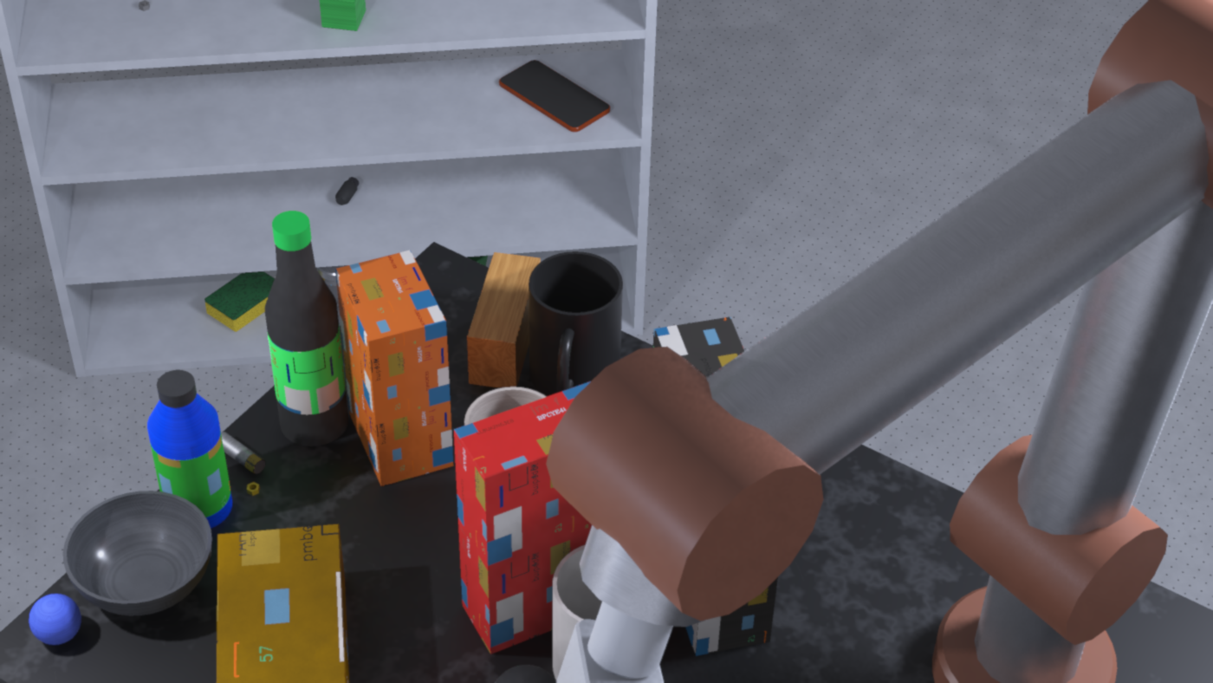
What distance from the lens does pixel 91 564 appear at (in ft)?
5.412

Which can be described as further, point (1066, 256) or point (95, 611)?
point (95, 611)

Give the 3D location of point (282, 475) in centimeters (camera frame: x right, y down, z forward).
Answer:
(-27.8, 11.5, 174.2)

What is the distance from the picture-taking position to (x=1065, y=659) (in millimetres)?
1527

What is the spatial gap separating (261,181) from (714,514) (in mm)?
2003

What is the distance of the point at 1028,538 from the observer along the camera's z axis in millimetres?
1444

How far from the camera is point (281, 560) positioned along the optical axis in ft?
5.233

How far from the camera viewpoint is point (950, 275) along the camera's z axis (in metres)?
1.151

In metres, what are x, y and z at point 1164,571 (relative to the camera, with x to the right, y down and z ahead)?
(0.747, 0.308, 2.716)

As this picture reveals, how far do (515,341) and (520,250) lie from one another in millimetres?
1104

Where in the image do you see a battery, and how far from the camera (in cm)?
(243, 454), 174.0 cm

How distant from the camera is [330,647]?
1536 millimetres

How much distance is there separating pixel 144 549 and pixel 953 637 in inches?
26.03

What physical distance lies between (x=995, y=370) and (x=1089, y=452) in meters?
1.620

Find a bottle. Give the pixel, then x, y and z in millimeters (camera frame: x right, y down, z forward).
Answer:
(304,340), at (-250, -1, 1678)

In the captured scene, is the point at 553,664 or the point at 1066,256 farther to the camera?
the point at 553,664

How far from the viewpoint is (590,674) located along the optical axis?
1.162 metres

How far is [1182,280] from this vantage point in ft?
4.209

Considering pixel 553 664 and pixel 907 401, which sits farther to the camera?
pixel 553 664
